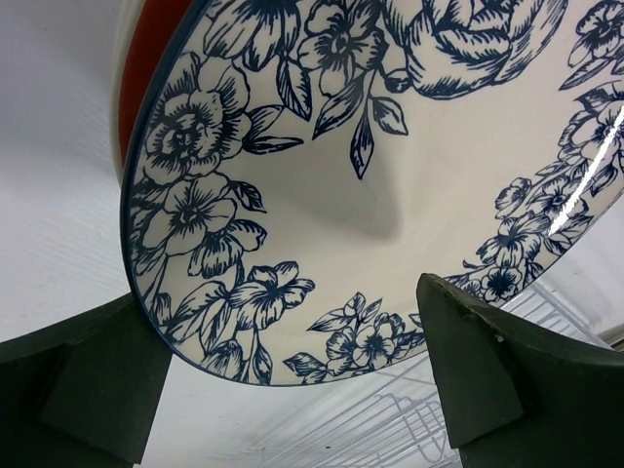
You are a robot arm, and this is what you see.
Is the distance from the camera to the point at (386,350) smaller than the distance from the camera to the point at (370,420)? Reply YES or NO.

YES

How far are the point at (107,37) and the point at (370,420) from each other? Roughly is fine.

approx 50 centimetres

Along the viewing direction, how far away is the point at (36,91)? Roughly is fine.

Close to 13 centimetres.

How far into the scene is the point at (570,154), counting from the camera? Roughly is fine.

Depth: 17 centimetres.

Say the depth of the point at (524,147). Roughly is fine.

Estimated at 16 centimetres.

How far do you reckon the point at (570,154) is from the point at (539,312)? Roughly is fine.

Roughly 30 centimetres.

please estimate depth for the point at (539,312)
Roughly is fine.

Around 41 centimetres.

